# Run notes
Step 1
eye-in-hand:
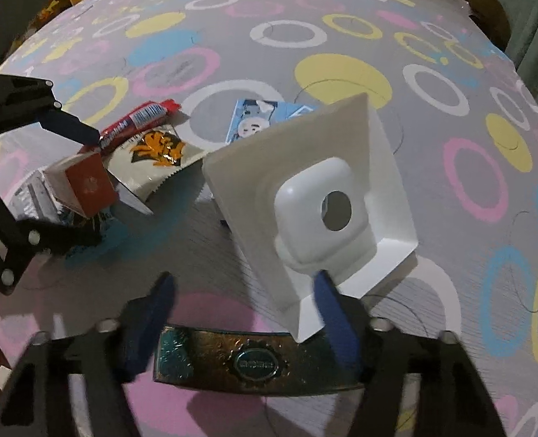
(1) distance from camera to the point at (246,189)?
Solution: It's 11.1 cm away.
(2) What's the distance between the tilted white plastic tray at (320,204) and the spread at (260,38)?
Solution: My estimate is 28.3 cm.
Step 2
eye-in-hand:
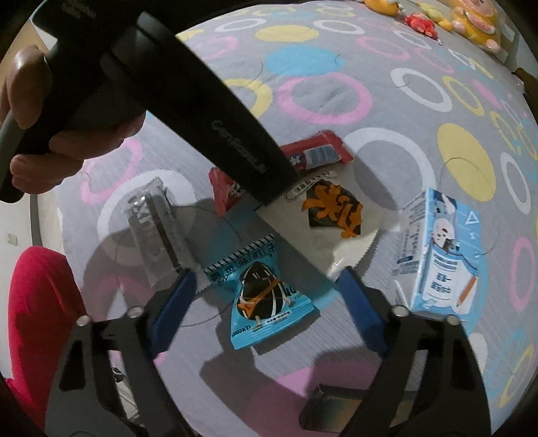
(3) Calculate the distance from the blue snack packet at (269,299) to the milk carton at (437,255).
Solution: Roughly 10.6 cm in a straight line.
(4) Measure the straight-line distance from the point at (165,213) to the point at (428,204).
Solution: Around 19.1 cm, point to point.
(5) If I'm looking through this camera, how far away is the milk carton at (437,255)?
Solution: It's about 9.4 cm away.
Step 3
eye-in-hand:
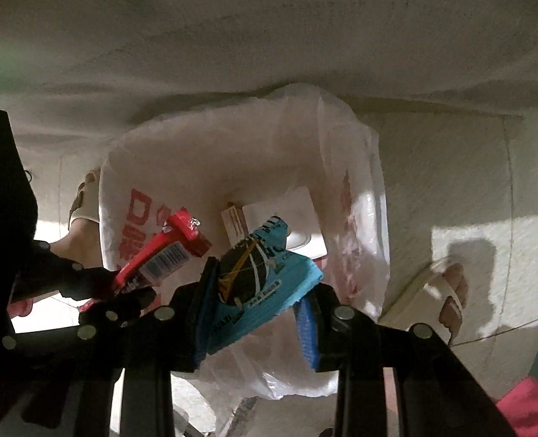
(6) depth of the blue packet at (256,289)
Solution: Maybe 9.6 cm.
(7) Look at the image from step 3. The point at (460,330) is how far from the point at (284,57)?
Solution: Around 48.9 cm.
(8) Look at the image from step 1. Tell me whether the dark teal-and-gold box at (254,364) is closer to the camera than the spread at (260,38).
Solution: Yes
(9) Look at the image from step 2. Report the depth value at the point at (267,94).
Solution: Approximately 20.3 cm.
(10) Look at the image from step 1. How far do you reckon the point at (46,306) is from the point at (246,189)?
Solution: Roughly 18.5 cm.
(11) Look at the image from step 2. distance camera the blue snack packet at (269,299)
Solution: It's roughly 11.0 cm from the lens.
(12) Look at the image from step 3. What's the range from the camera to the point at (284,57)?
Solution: Looks like 11.2 cm.
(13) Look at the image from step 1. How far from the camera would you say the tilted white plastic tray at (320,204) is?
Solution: Close to 12.2 cm.
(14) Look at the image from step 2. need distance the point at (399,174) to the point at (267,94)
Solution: 16.1 cm or so.
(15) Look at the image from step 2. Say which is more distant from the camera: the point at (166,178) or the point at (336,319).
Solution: I think the point at (166,178).
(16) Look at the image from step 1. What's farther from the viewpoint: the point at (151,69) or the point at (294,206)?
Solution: The point at (151,69), I'd say.
